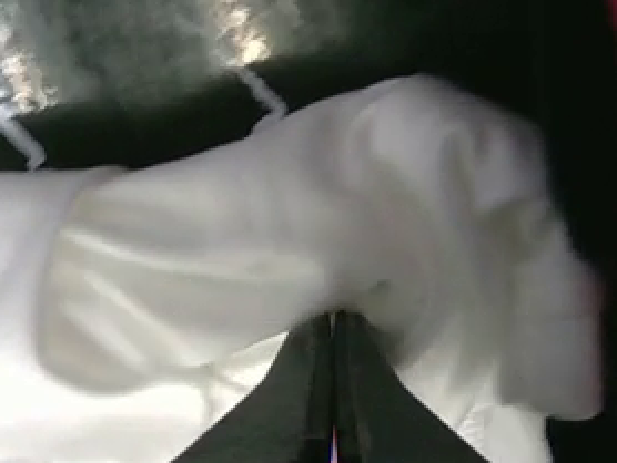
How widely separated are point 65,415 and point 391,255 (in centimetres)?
6.8

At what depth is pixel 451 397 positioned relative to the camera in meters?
0.13

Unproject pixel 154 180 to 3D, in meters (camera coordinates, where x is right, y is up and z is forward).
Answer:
(-0.023, 0.008, 0.134)

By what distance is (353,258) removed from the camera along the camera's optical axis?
4.93 inches

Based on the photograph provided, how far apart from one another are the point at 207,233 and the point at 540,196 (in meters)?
0.05

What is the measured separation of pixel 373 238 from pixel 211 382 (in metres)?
0.04

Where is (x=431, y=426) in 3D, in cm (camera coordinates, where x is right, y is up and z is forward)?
(1.3, -2.1, 9.3)

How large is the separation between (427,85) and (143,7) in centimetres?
4.0

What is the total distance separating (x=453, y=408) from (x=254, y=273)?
0.04 m

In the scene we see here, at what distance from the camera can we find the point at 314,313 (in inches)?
5.15

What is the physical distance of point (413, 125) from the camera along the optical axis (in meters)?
0.12

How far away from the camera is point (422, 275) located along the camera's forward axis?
125 millimetres

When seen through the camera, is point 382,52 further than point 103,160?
No

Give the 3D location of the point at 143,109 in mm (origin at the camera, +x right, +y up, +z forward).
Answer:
(-25, 19, 133)

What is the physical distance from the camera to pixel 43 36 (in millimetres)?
126

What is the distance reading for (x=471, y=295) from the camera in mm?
125

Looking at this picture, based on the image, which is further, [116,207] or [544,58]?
[116,207]

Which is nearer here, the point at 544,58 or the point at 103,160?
the point at 544,58

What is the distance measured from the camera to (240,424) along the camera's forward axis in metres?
0.10

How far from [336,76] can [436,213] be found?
0.02m

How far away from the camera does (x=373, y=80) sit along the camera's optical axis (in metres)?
0.12
